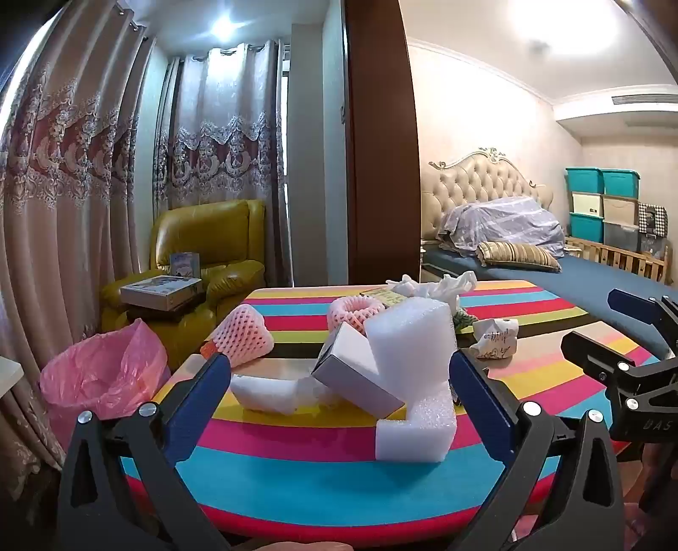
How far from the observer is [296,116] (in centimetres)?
148.6

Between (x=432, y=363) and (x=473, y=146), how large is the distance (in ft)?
8.52

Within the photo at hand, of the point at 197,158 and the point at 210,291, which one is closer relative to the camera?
the point at 210,291

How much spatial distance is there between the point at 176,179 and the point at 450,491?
2238 millimetres

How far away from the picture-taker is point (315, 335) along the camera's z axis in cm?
42.3

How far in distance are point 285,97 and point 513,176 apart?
2301mm

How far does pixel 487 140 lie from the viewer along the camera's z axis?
2064mm

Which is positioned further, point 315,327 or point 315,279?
point 315,279

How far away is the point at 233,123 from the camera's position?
159.8cm

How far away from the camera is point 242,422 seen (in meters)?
0.23

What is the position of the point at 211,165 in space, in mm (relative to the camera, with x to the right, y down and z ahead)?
(-984, -864, 1677)

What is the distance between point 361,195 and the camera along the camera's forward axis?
2.852ft

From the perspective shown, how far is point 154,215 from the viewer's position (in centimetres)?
157.2

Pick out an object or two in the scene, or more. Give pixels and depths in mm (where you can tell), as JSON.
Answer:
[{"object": "pink bag", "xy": [102, 373]}, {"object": "yellow armchair", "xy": [212, 254], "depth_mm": 1500}, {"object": "striped cloth", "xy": [297, 488], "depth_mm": 159}, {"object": "white foam block", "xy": [412, 339], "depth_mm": 192}, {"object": "grey box", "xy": [351, 369], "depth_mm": 218}]

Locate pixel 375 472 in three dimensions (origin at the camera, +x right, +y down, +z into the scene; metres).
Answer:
(0.028, 0.161, 0.173)

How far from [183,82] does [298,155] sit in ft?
4.33

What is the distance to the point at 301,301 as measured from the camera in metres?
0.58
